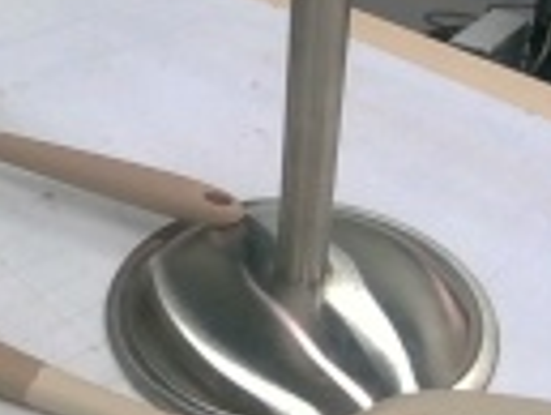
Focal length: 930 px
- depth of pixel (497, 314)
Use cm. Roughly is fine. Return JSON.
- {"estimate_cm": 38}
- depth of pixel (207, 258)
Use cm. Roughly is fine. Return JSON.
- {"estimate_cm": 39}
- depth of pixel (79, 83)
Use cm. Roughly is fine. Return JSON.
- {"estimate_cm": 53}
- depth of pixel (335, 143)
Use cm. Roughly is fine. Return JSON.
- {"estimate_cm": 32}
